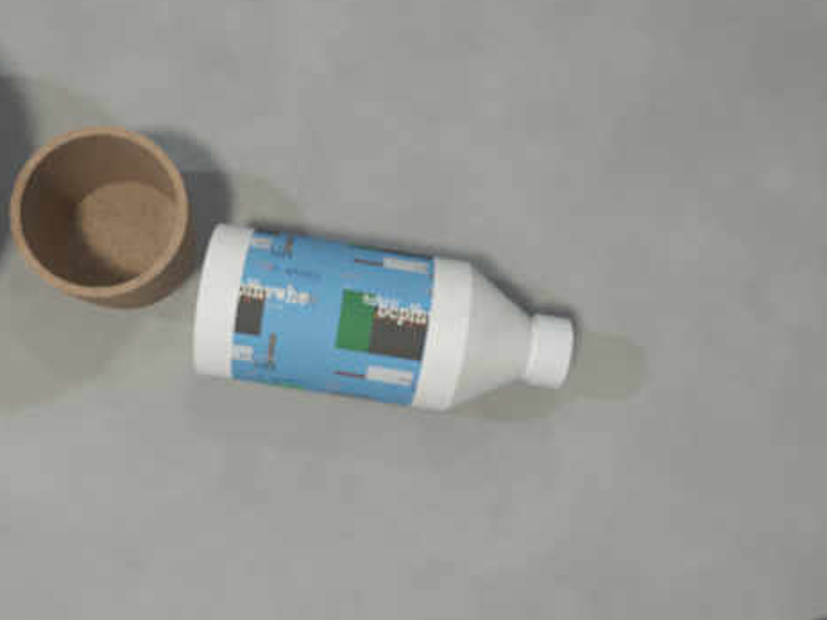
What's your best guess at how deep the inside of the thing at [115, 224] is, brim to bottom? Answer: 2.0 in.
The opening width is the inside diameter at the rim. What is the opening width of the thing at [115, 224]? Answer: 2.5 in.
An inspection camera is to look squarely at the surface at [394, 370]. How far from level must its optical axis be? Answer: 50°.
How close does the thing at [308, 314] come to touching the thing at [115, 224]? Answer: 0.5 in.
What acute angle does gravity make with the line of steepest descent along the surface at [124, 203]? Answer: 90°.
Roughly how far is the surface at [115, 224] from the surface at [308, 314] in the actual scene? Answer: 4.7 in.
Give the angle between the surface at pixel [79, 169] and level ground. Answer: 86°.
